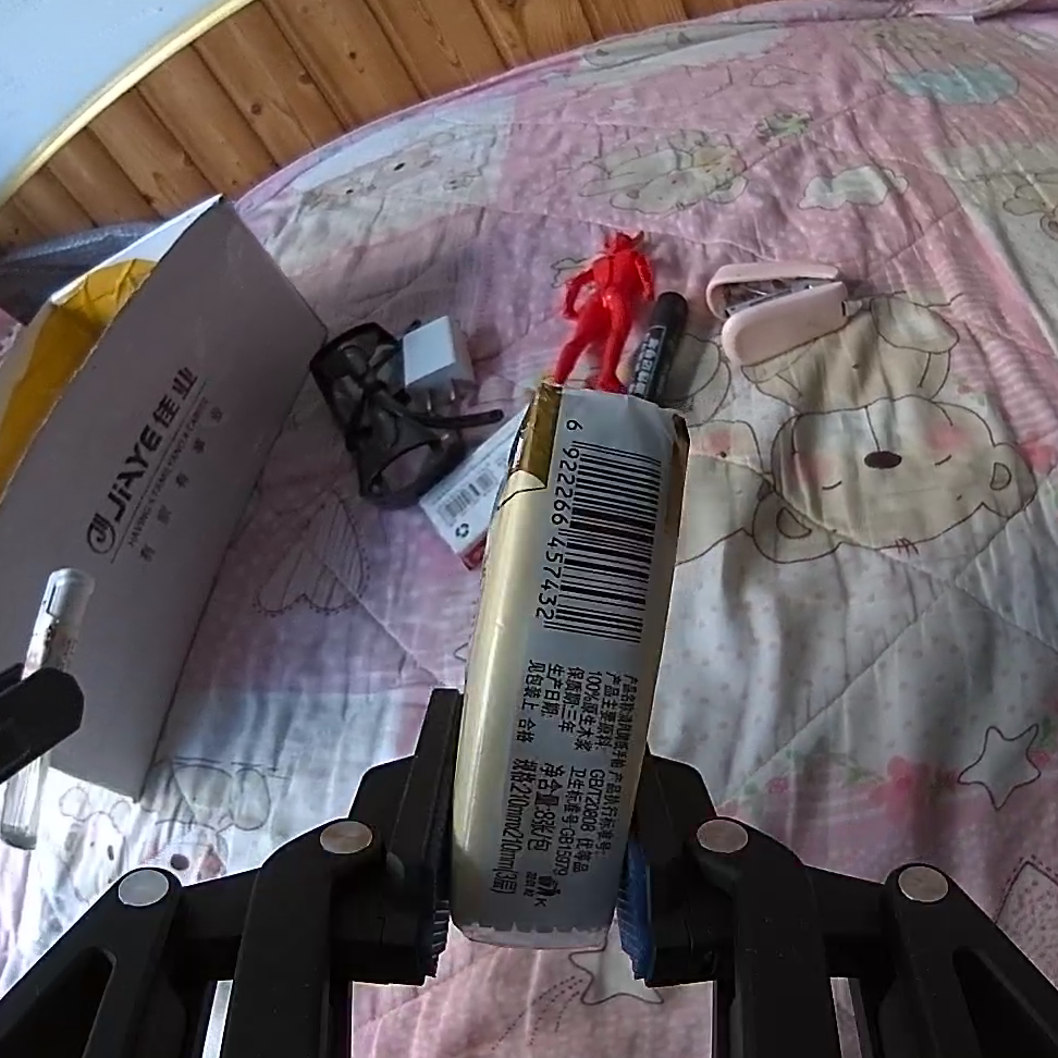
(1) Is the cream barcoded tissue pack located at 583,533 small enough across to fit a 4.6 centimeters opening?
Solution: yes
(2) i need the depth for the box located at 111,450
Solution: 26.5 centimeters
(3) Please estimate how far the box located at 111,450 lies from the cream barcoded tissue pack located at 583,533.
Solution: 27.2 centimeters
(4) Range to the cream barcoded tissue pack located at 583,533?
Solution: 8.1 centimeters
